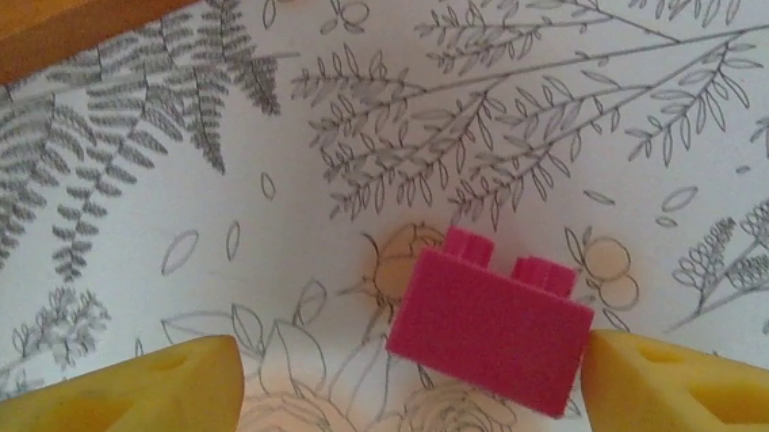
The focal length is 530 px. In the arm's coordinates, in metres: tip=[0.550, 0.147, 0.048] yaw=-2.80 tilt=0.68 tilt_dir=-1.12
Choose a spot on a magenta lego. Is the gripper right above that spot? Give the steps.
Magenta lego: pixel (490, 329)
Going straight down, the gripper lands at: (413, 359)
Error right in the picture ~ 0.015 m
Error up in the picture ~ 0.005 m
Picture right, in the arm's axes = (cos(yaw), sin(yaw)) = (cos(-2.80), sin(-2.80)) = (-0.942, -0.335)
Picture up, in the arm's axes = (-sin(yaw), cos(yaw)) = (0.335, -0.942)
Move = error right * picture right + error up * picture up = 0.015 * (-0.942, -0.335) + 0.005 * (0.335, -0.942) = (-0.012, -0.010) m
New position = tip + move = (0.550, 0.147) + (-0.012, -0.010) = (0.538, 0.137) m
Distance to move = sqrt((-0.012)**2 + (-0.010)**2) = 0.016 m
Lined up (within 0.02 m)? 0.016 < 0.02, so yes
